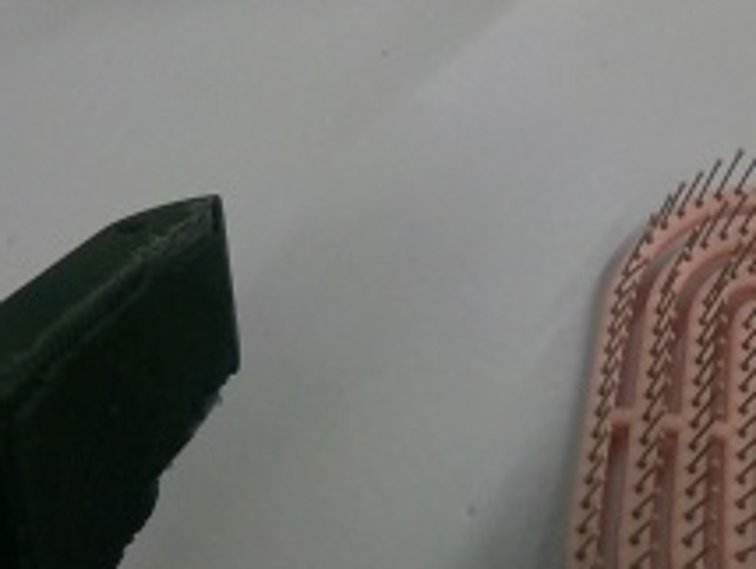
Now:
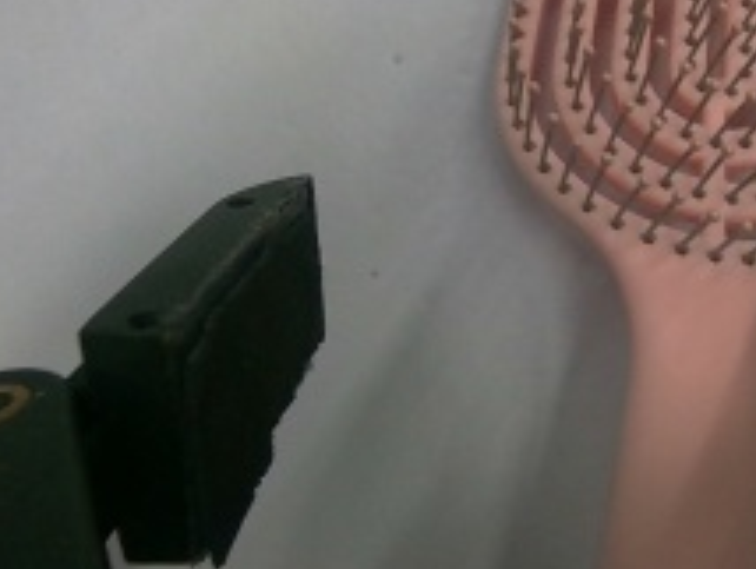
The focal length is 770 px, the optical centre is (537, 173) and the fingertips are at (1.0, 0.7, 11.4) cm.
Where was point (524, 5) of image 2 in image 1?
[593, 474]
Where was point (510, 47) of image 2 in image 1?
[579, 518]
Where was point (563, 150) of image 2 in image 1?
out of view
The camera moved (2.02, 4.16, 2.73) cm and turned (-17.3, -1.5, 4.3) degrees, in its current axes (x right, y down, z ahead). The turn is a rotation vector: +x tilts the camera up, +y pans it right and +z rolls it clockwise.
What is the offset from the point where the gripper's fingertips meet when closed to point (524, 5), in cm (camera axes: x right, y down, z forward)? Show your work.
Match in image 1: (593, 474)
Lens distortion: small
With the camera's turn undone = (593, 474) rotated by (17.3, 1.5, -4.3) degrees = (622, 223)
Shift in y = 223 − 5 = 218 px
Pixels from centre = 223 − 173 = 50 px
Depth = (focal length × move down − pixels from centre × move ahead) / shift = (770 × 4.16 − 50 × 2.73) / 218 = (3203.2 − 136.5) / 218 = 3066.7 / 218 = 14.1 cm
Right of the camera = (x − centre x) × depth / focal length = (524 − 537) × 14.1 / 770 = -0.2 cm
Down from the camera = (y − centre y) × depth / focal length = (5 − 173) × 14.1 / 770 = -3.1 cm
From the fingertips = (right, down, depth) − fingertips = (-0.2, -3.1, 14.1) − (1.0, 0.7, 11.4) = (-1.2, -3.8, 2.7) cm
Between the fingers? no
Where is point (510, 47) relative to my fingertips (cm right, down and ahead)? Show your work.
Match in image 1: (579, 518)
Lens distortion: small
With the camera's turn undone = (579, 518) rotated by (17.3, 1.5, -4.3) degrees = (611, 261)
Shift in y = 261 − 47 = 214 px
Pixels from centre = 261 − 173 = 88 px
Depth = (focal length × move down − pixels from centre × move ahead) / shift = (770 × 4.16 − 88 × 2.73) / 214 = (3203.2 − 240.24) / 214 = 2962.96 / 214 = 13.8 cm
Right of the camera = (x − centre x) × depth / focal length = (510 − 537) × 13.8 / 770 = -0.5 cm
Down from the camera = (y − centre y) × depth / focal length = (47 − 173) × 13.8 / 770 = -2.3 cm
From the fingertips = (right, down, depth) − fingertips = (-0.5, -2.3, 13.8) − (1.0, 0.7, 11.4) = (-1.5, -3.0, 2.4) cm
Between the fingers? no
